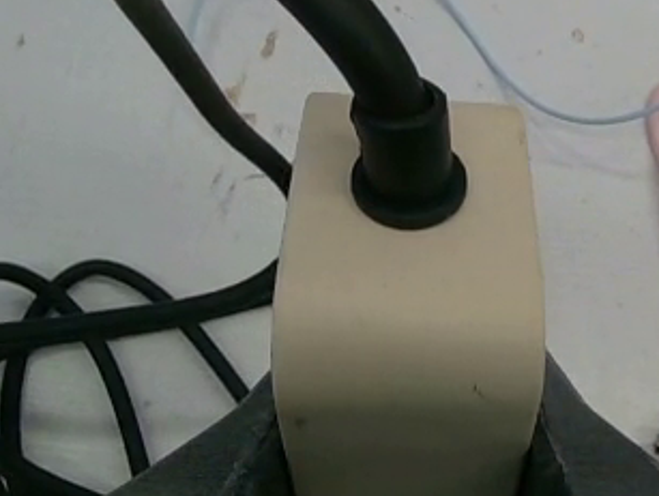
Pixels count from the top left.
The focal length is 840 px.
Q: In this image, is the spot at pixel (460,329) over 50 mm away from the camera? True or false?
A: true
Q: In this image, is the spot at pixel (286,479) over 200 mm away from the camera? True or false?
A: false
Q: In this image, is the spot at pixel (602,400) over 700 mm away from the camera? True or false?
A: false
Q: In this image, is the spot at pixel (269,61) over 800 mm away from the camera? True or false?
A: false
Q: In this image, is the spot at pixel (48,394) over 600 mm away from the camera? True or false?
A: false
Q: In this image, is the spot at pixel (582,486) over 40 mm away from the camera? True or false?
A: true
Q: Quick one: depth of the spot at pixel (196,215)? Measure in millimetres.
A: about 371 mm
